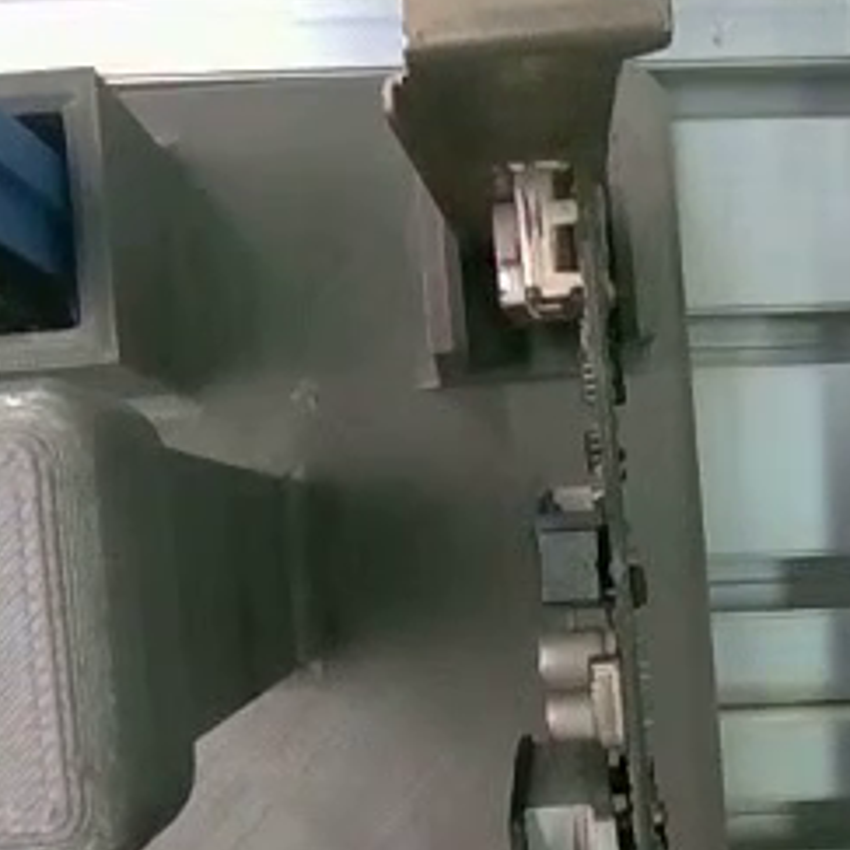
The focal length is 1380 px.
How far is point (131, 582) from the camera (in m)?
0.078
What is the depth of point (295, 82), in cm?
21.6
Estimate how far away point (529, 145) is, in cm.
12.4
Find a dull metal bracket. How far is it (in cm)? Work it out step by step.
Pixel: (515, 36)
Opposite edges: (407, 52), (655, 52)
Size in pixels = 655 − 407 = 248 px
Physical size ≈ 1.8 cm
Depth = focal length × physical size / size in pixels = 1380 × 1.8 / 248 = 10.0 cm
